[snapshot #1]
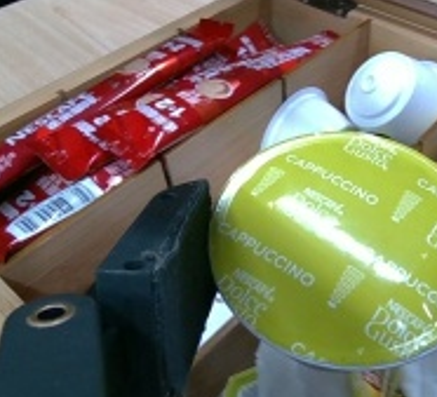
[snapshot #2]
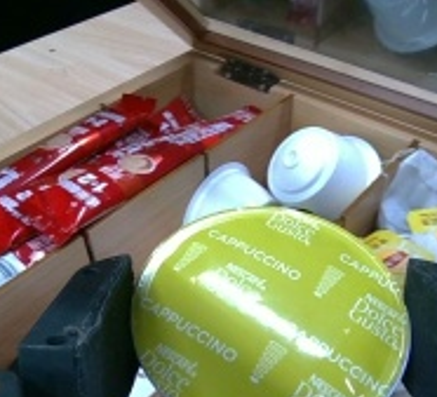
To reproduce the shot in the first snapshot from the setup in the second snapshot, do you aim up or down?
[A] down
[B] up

[A] down

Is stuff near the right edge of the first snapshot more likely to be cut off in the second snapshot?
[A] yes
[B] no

[B] no

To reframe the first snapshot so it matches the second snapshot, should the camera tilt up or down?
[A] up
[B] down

[A] up

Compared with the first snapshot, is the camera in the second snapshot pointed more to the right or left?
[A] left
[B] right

[B] right

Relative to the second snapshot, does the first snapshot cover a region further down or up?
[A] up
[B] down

[B] down

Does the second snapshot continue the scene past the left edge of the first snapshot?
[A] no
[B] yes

[A] no

